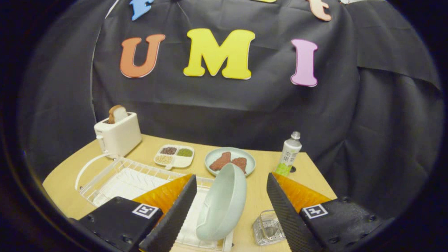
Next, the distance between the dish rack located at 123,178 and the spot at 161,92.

562 mm

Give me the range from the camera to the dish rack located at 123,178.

367 mm

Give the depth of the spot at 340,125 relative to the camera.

701 mm

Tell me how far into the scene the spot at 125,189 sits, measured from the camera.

329 mm

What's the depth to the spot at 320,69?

624 mm

